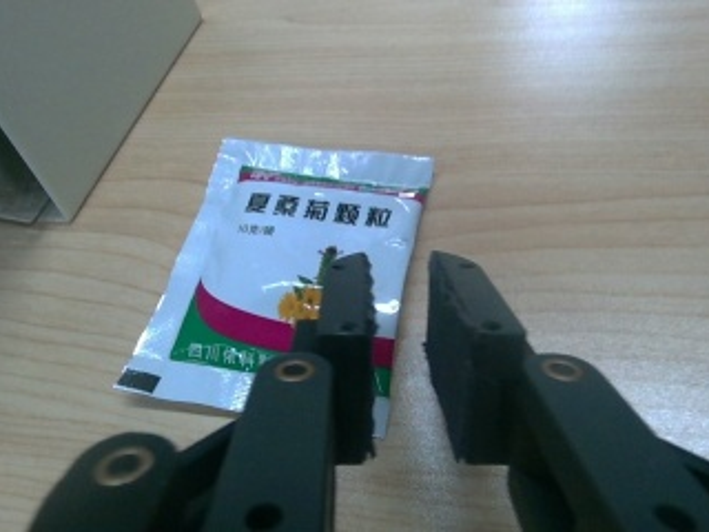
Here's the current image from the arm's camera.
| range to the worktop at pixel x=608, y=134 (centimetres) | 14.4 |
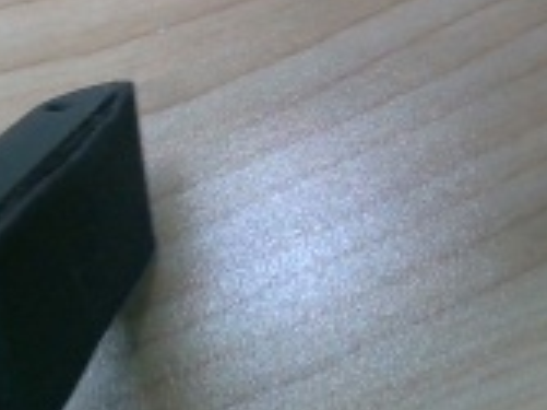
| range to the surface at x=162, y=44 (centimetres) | 11.7 |
